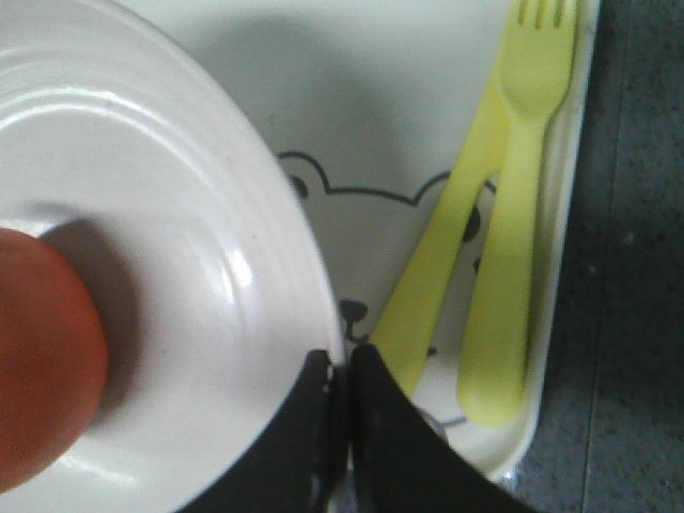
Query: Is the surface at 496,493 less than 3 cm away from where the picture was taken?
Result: No
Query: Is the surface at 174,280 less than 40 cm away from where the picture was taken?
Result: Yes
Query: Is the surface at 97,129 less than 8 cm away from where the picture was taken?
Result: No
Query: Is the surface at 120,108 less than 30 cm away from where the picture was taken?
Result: Yes
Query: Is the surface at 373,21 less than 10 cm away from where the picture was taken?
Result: No
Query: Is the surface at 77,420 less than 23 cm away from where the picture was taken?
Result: Yes
